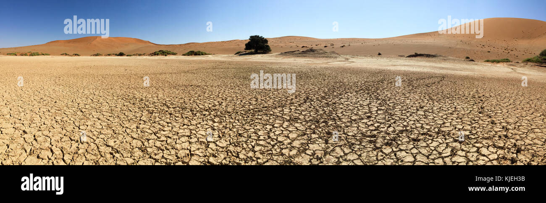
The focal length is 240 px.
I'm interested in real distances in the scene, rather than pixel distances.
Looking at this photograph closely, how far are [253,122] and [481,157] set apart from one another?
3203mm

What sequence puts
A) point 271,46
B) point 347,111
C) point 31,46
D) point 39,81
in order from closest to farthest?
1. point 347,111
2. point 39,81
3. point 271,46
4. point 31,46

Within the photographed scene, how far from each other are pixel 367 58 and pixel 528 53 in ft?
76.1

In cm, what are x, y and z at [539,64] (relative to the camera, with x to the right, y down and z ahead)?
(1716, -237, 1532)

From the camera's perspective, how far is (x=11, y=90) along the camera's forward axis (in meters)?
5.90

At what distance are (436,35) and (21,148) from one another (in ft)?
222

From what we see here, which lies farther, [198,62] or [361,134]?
[198,62]

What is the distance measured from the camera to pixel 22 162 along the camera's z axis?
2.69 m

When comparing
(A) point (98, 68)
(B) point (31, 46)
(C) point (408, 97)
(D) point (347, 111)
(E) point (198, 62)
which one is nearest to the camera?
(D) point (347, 111)

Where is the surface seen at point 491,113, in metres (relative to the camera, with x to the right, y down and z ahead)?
(4.23, 0.23, 4.61)

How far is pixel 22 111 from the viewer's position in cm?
431

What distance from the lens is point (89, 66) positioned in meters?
12.2

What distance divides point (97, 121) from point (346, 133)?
412 centimetres

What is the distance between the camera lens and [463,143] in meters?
3.31

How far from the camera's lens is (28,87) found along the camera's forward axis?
6332mm

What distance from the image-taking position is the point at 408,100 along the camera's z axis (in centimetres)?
562

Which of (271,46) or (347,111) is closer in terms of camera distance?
(347,111)

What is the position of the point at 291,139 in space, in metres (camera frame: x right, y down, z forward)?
(0.27, 0.56, 3.53)

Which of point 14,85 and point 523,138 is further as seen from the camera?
point 14,85

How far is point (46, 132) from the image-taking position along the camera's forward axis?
3.47 m

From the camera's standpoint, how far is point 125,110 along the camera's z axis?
468 centimetres

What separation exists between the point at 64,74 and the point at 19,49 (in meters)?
62.2
